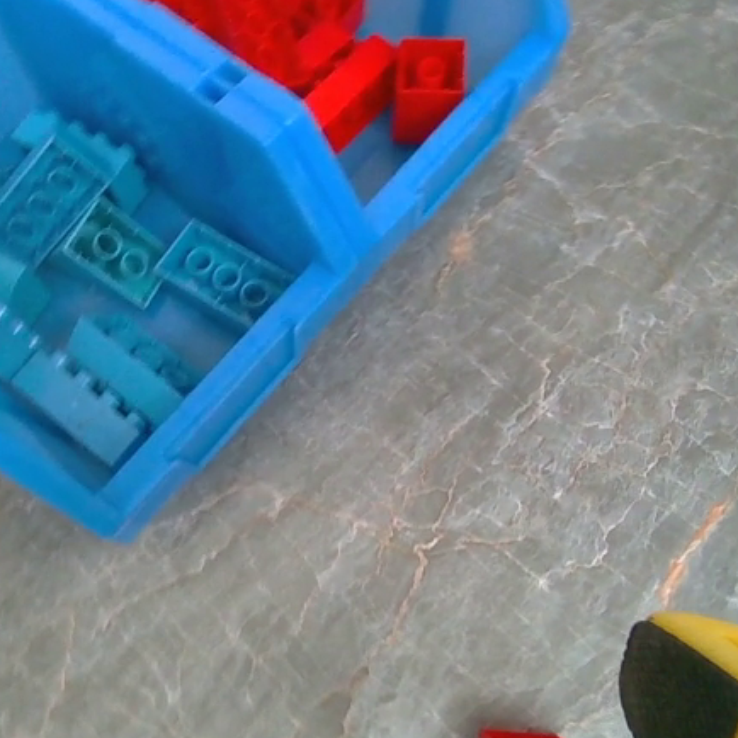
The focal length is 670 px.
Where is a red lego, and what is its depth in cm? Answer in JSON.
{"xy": [431, 68], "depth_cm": 32.2}
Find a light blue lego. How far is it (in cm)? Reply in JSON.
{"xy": [75, 400], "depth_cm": 29.0}
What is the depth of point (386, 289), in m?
0.334
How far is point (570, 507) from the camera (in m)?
0.296
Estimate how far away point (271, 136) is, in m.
0.231
